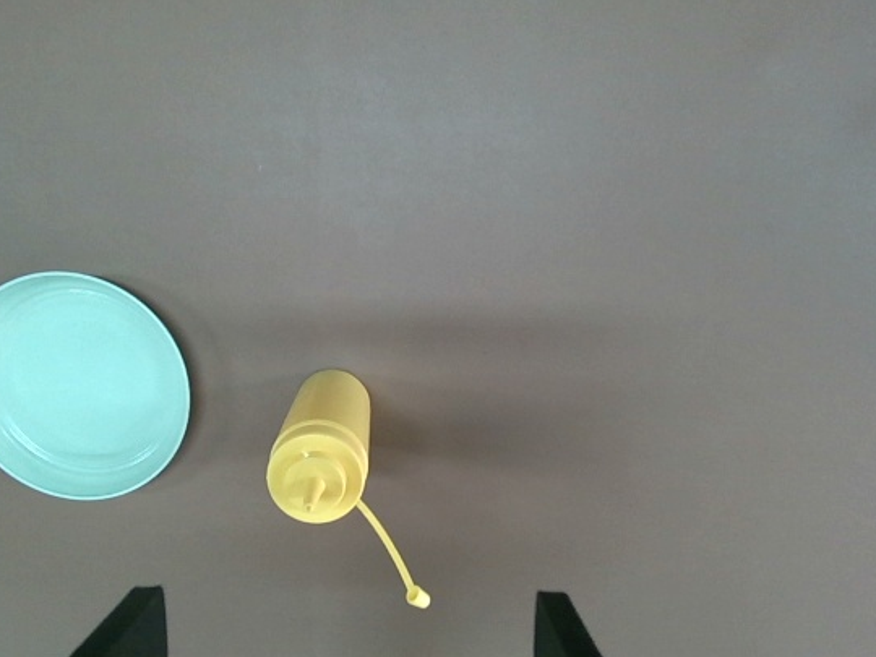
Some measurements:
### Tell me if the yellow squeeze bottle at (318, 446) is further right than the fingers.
No.

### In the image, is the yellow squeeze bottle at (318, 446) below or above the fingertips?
Above.

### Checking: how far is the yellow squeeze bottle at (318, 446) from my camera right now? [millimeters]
~391 millimetres.

